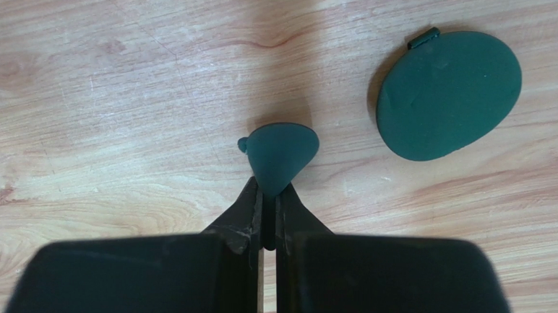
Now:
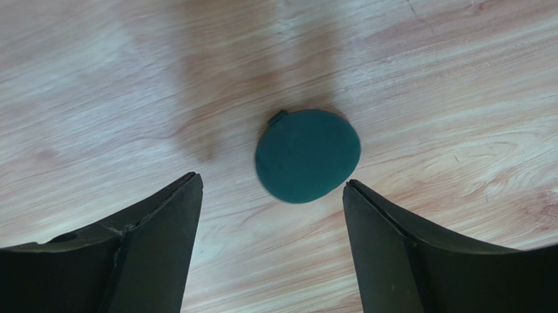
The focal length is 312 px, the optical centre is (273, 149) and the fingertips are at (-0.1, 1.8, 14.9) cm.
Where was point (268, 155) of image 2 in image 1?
[401, 87]
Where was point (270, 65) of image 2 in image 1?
out of view
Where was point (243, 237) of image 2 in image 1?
[322, 198]
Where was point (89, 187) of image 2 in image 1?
[154, 103]
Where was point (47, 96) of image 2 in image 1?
out of view
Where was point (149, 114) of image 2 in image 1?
[257, 8]
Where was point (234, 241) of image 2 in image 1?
[309, 201]
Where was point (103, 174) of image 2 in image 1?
[176, 88]
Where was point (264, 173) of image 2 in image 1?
[391, 111]
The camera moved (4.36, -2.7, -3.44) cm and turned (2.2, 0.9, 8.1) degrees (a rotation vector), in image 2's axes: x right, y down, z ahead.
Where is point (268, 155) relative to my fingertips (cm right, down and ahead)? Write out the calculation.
Match in image 1: (401, 87)
Lens distortion: small
Without the rotation = (401, 87) rotated by (-2.2, -0.9, -8.1) degrees = (385, 83)
Parallax in x = 385 - 268 = 117 px
Pixels from centre = 385 - 273 = 112 px
Depth = (focal length · move right - pixels from centre · move ahead) / parallax = (312 · 4.36 - 112 · (-3.44)) / 117 = (1360.32 - (-385.28)) / 117 = 1745.6 / 117 = 14.9 cm
Right of the camera = (x - centre x) · depth / focal length = (268 - 273) · 14.9 / 312 = -0.2 cm
Down from the camera = (y - centre y) · depth / focal length = (155 - 149) · 14.9 / 312 = 0.3 cm
Offset = (right, down, depth) - fingertips = (-0.2, 0.3, 14.9) - (-0.1, 1.8, 14.9) = (-0.1, -1.5, 0.0) cm
Would the fingertips close on that exact spot? maybe
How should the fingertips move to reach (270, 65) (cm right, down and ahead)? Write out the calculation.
Match in image 1: out of view, so can't triangulate
Estimated depth ≈ 13.5 cm
Right of the camera = (x - centre x) · depth / focal length = (270 - 273) · 13.5 / 312 = -0.1 cm
Down from the camera = (y - centre y) · depth / focal length = (65 - 149) · 13.5 / 312 = -3.6 cm
Offset = (right, down, depth) - fingertips = (-0.1, -3.6, 13.5) - (-0.1, 1.8, 14.9) = (0.0, -5.4, -1.4) cm
Would the fingertips close on that exact spot? no
